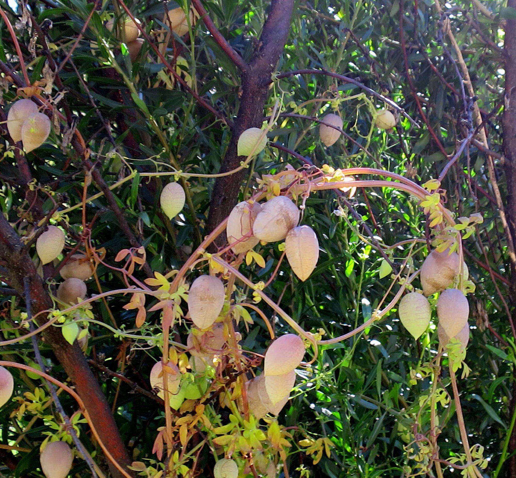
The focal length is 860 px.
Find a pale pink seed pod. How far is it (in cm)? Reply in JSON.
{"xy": [301, 250], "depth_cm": 43.9}
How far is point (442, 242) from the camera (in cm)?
48.4
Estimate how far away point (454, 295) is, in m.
0.472
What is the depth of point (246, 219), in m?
0.457
